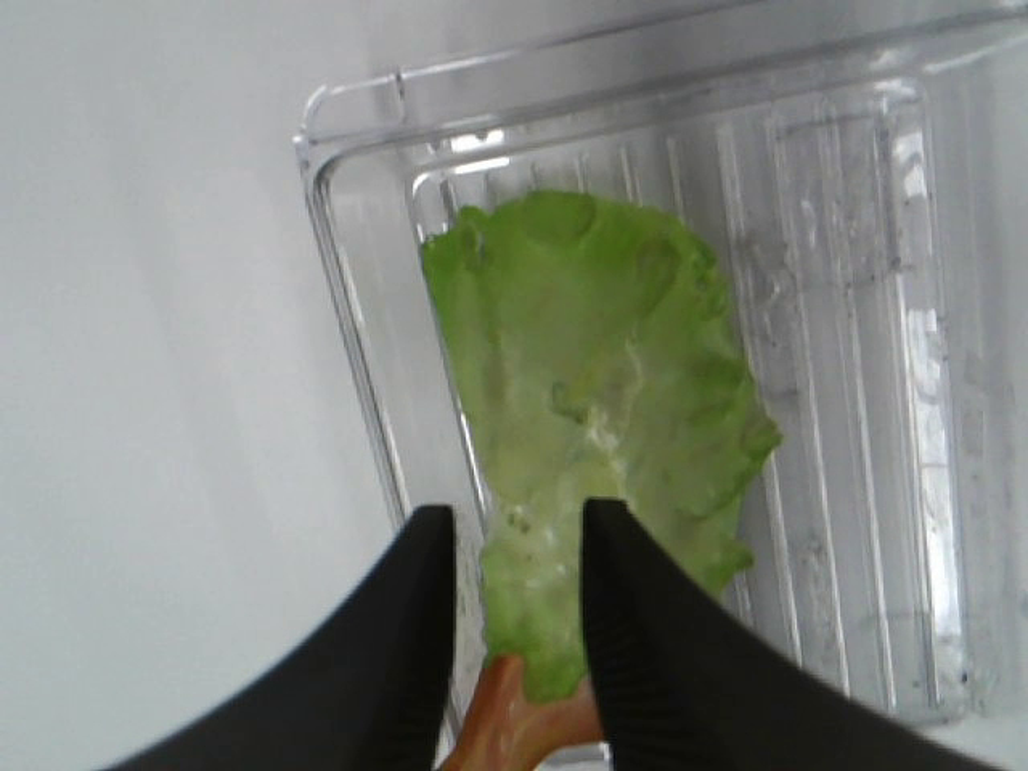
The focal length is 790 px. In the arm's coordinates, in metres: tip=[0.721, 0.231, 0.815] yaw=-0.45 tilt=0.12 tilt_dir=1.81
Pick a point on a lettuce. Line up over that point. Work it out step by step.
Lettuce: at (598, 365)
Going straight down, the gripper lands at: (523, 448)
Error right in the picture ≈ 0.015 m
Error up in the picture ≈ 0.018 m
Picture right, in the arm's axes = (cos(yaw), sin(yaw)) = (cos(-0.45), sin(-0.45)) = (0.900, -0.435)
Picture up, in the arm's axes = (-sin(yaw), cos(yaw)) = (0.435, 0.900)
Move = error right · picture right + error up · picture up = 0.015 · (0.900, -0.435) + 0.018 · (0.435, 0.900) = (0.021, 0.010) m
New position = tip + move = (0.721, 0.231) + (0.021, 0.010) = (0.742, 0.241) m
Distance to move = √(0.021² + 0.010²) = 0.023 m
Lined up to begin with (within 0.02 m)? 0.023 ≥ 0.02, so no
